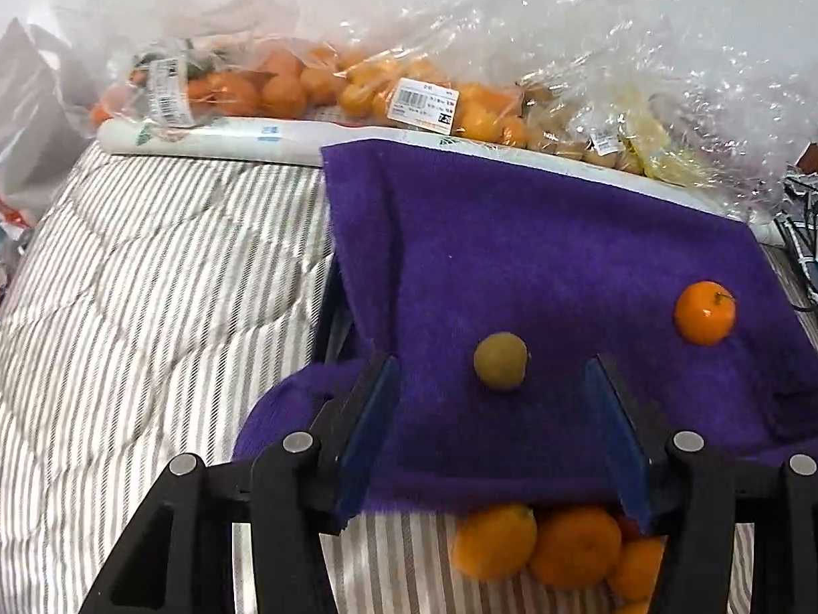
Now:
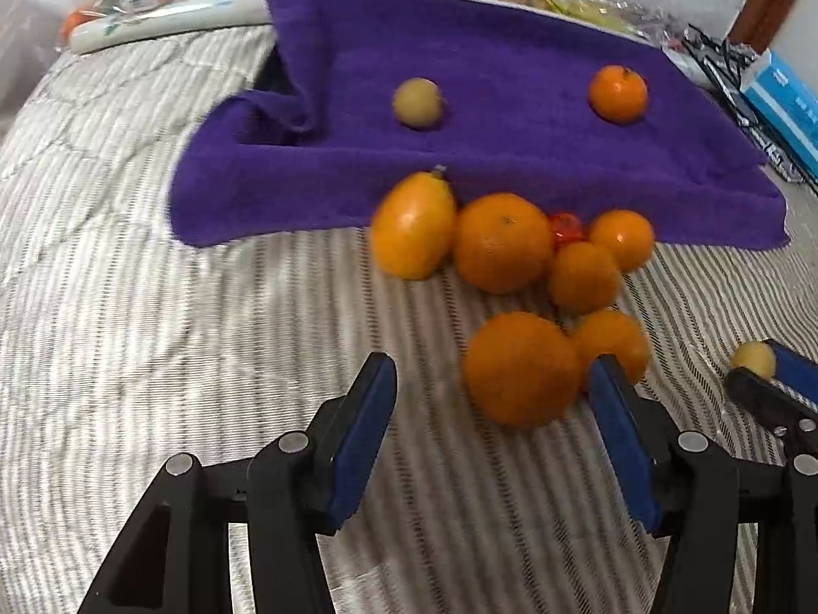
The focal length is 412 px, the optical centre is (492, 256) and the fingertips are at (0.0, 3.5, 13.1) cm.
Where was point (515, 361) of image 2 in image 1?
out of view
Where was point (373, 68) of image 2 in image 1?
[448, 276]
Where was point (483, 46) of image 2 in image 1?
[568, 233]
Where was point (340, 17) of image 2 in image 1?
[411, 192]
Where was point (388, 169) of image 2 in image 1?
[475, 500]
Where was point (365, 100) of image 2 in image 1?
[441, 335]
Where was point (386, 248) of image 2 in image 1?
[469, 566]
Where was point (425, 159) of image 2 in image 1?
[513, 492]
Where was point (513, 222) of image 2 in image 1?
[589, 546]
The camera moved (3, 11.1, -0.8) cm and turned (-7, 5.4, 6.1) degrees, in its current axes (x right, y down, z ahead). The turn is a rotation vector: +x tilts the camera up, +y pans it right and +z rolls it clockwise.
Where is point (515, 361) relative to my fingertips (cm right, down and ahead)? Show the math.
In image 1: out of view, so can't triangulate
Estimated depth ≈ 12.4 cm
Right of the camera = (x - centre x) × depth / focal length = (515 - 492) × 12.4 / 412 = 0.7 cm
Down from the camera = (y - centre y) × depth / focal length = (361 - 256) × 12.4 / 412 = 3.2 cm
Offset = (right, down, depth) - fingertips = (0.7, 3.2, 12.4) - (0.0, 3.5, 13.1) = (0.7, -0.3, -0.7) cm
Between the fingers? yes
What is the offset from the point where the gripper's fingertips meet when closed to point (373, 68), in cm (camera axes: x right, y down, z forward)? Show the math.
In image 1: (448, 276)
Lens distortion: too large to triangulate
Estimated depth ≈ 24.6 cm
Right of the camera ≈ -7.9 cm
Down from the camera ≈ -12.5 cm
Offset = (right, down, depth) - fingertips = (-7.9, -12.5, 24.6) - (0.0, 3.5, 13.1) = (-7.9, -16.0, 11.5) cm
Between the fingers? no
